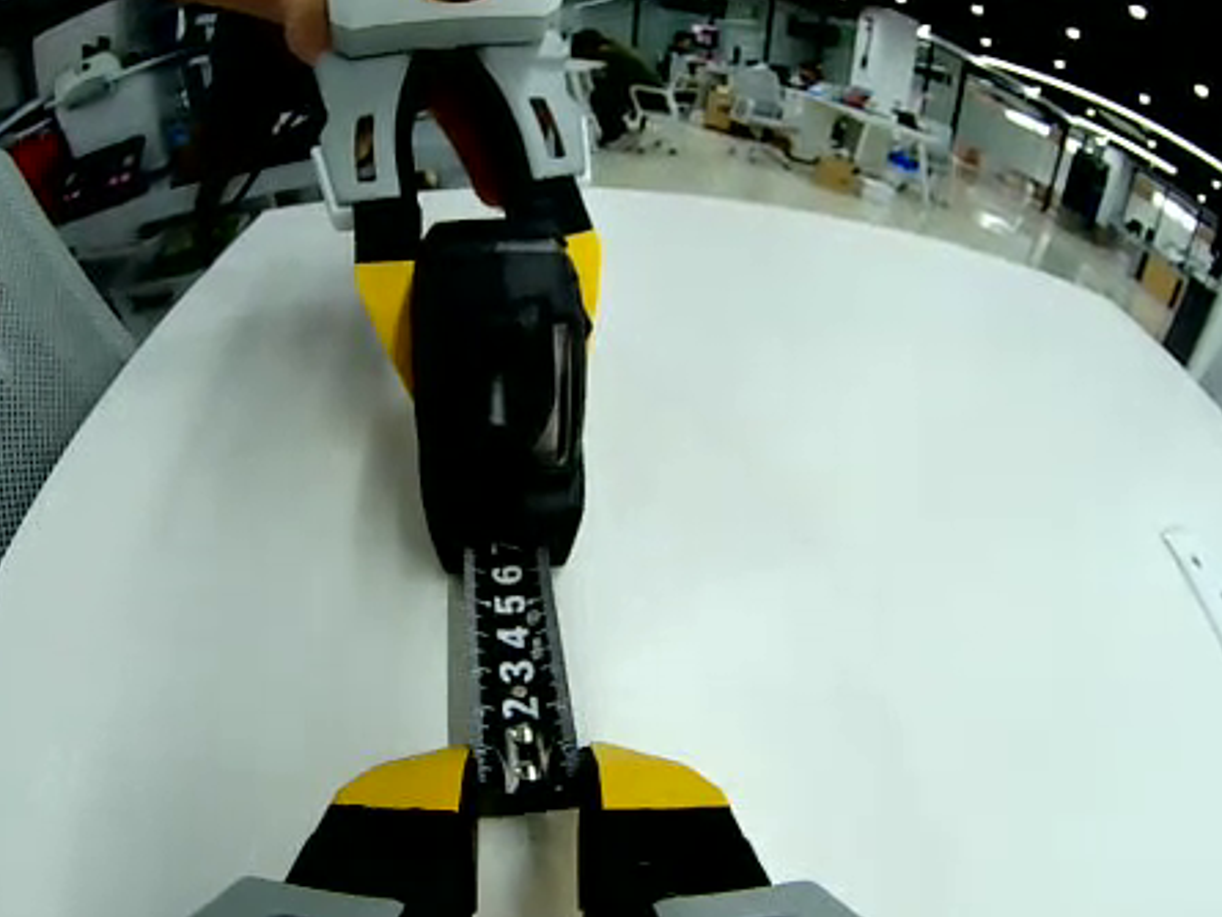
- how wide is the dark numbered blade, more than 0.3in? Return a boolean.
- True
